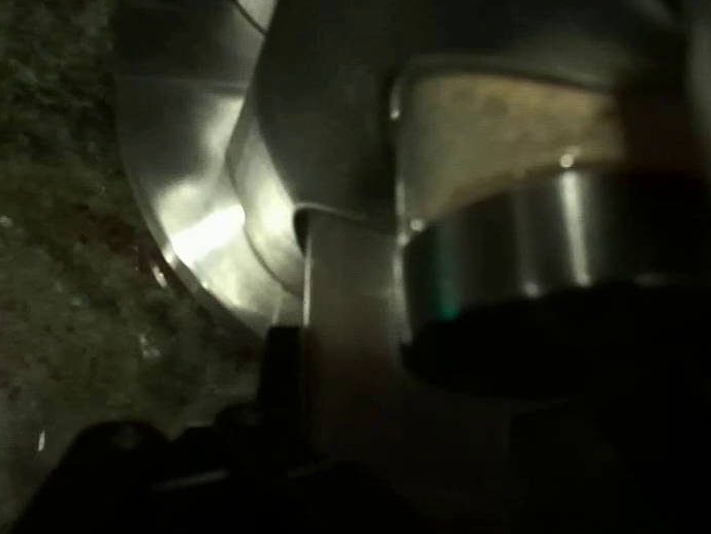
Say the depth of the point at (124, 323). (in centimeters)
20.5 cm.
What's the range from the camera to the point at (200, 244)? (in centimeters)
19.7 cm.
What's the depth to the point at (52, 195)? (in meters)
0.208 m.
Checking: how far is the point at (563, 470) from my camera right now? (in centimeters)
22.6 cm.
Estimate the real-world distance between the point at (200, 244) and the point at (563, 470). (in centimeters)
12.5 cm.
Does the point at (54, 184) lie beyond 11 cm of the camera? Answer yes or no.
Yes.
